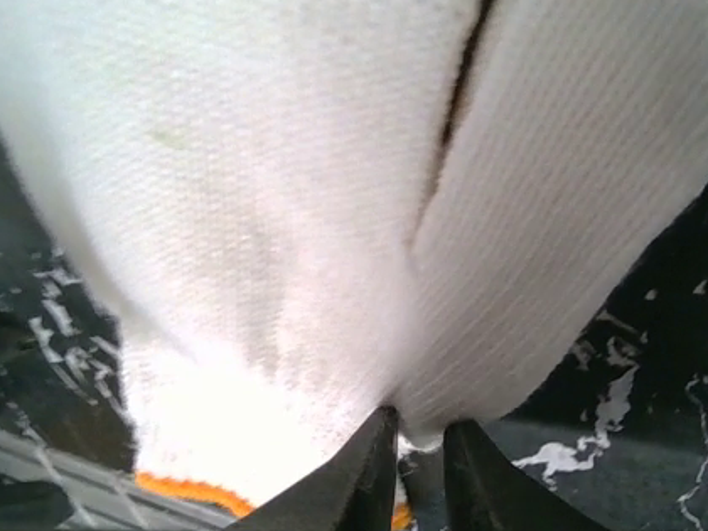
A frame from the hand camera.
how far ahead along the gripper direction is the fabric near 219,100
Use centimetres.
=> 1.6 centimetres
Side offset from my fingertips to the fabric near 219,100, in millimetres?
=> left: 32 millimetres
